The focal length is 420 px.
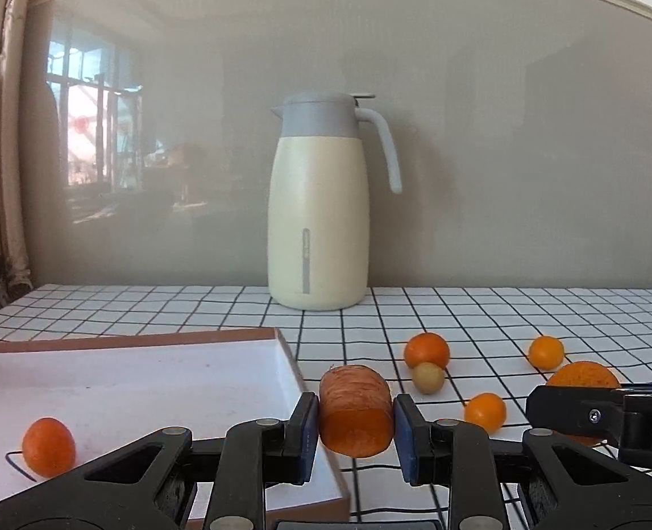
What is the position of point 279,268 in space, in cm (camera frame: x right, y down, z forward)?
(-5.8, 0.4, 53.0)

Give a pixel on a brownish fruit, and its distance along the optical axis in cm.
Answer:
(427, 377), 33.1 cm

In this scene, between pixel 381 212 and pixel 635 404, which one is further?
pixel 381 212

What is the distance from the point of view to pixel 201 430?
0.923 ft

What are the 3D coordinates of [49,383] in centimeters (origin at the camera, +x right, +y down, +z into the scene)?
(-25.3, 10.0, 31.5)

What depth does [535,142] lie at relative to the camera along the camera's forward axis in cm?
60.7

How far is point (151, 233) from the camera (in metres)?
0.653

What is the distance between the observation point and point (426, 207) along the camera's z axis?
0.635 m

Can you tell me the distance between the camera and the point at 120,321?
0.490 meters

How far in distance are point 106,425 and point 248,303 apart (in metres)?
0.299

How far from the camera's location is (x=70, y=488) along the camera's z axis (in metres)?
0.061

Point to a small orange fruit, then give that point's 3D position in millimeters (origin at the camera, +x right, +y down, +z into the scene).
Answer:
(49, 447), at (-173, 106, 202)

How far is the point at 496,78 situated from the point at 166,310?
595 millimetres

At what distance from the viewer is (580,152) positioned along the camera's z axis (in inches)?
23.88

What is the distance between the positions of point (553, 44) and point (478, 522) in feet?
2.454

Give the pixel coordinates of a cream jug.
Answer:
(320, 205)

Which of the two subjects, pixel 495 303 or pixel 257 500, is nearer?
pixel 257 500

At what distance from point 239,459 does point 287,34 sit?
642mm

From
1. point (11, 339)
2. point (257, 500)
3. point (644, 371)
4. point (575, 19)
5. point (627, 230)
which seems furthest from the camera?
point (627, 230)

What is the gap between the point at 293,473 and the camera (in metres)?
0.098

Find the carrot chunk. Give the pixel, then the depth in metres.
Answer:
(356, 410), 0.129 metres
